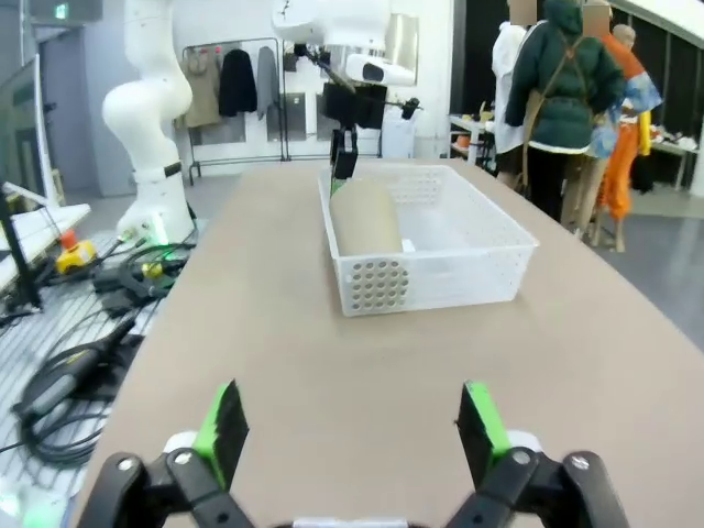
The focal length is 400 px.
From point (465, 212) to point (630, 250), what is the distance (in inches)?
107.64

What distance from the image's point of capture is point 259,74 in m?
3.449

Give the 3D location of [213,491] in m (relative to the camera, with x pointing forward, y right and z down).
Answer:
(0.081, -0.033, 0.050)

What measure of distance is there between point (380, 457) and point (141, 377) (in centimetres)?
21.9

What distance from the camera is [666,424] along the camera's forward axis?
24.9 centimetres

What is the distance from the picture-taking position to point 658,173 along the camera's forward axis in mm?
3985

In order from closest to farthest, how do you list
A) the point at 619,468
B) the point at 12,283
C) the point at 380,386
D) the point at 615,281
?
1. the point at 619,468
2. the point at 380,386
3. the point at 615,281
4. the point at 12,283

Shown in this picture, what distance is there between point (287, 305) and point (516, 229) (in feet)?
0.856

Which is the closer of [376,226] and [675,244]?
[376,226]

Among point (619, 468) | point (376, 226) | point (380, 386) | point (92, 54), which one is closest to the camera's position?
point (619, 468)

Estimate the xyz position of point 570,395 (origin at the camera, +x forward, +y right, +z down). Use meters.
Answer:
(0.294, 0.183, 0.098)

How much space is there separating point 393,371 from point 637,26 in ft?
17.411

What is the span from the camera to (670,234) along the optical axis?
9.158 ft

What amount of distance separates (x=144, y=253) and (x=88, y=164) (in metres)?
4.236

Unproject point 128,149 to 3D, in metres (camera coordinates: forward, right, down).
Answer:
(0.722, -0.481, -0.277)

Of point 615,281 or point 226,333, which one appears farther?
point 615,281

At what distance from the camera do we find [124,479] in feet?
0.254

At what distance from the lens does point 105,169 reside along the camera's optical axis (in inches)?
141.16

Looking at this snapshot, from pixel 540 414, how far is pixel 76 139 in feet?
16.601

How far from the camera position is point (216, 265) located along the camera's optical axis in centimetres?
49.8

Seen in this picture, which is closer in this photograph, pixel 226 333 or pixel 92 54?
pixel 226 333

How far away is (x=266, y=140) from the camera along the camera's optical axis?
12.801 ft

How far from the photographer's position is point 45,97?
3292mm
